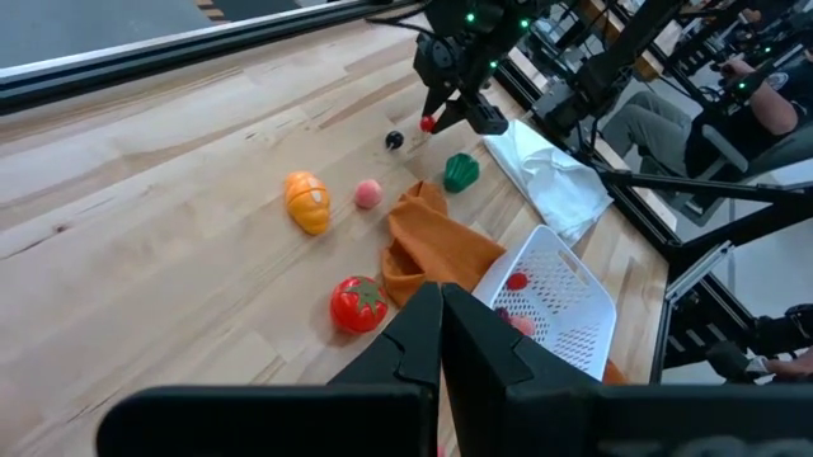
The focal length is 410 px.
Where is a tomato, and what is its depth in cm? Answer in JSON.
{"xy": [357, 297], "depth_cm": 37.8}
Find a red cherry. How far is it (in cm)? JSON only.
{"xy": [521, 281], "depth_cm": 53.9}
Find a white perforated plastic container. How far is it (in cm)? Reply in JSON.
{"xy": [565, 300], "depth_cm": 54.1}
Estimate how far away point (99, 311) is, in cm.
31.1
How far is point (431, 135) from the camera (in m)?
0.625
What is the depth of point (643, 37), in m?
0.649
